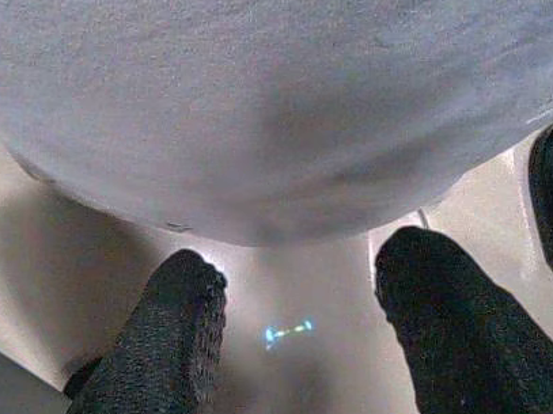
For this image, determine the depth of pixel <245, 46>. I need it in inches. 4.6 inches.
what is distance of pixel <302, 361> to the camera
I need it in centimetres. 47.5 centimetres.
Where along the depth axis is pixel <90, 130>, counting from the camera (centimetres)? 15.4 centimetres.
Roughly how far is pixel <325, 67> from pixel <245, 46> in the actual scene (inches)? 0.7 inches.
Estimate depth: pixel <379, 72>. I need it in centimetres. 12.5 centimetres.
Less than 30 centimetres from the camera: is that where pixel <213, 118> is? Yes.
